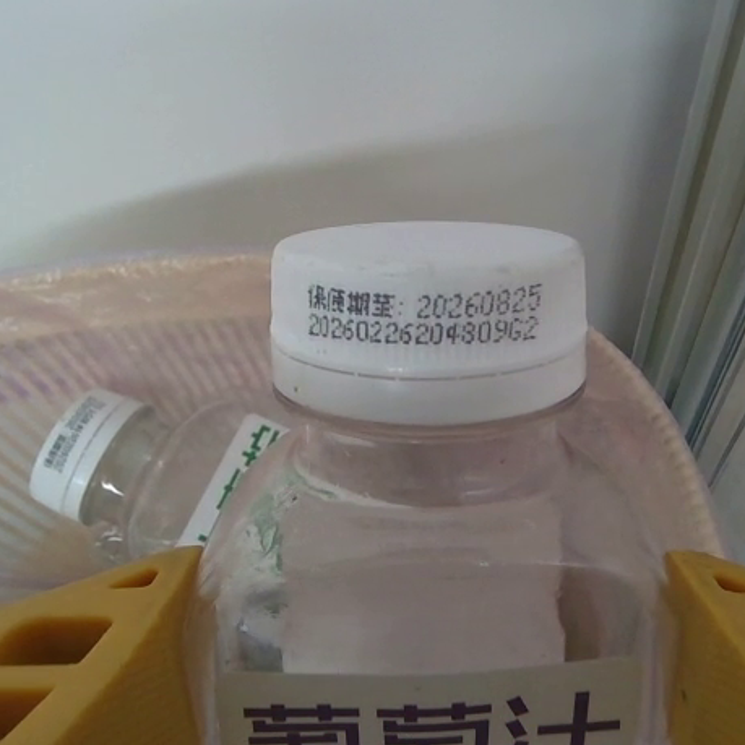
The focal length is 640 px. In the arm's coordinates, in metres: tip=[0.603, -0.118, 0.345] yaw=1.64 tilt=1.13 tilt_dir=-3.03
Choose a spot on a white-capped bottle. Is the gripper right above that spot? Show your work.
White-capped bottle: pixel (429, 455)
Spot straight below the gripper: (439, 583)
Offset right in the picture ~ 0.001 m
Offset up in the picture ~ 0.005 m
Picture right, in the arm's axes = (cos(yaw), sin(yaw)) = (cos(1.64), sin(1.64)) = (-0.069, 0.998)
Picture up, in the arm's axes = (-sin(yaw), cos(yaw)) = (-0.998, -0.069)
Move = offset right * picture right + offset up * picture up = 0.001 * (-0.069, 0.998) + 0.005 * (-0.998, -0.069) = (-0.005, 0.001) m
Goal = tip + move = (0.603, -0.118) + (-0.005, 0.001) = (0.598, -0.117) m
Distance to move = sqrt((-0.005)**2 + 0.001**2) = 0.005 m
Lined up (within 0.02 m)? 0.005 < 0.02, so yes
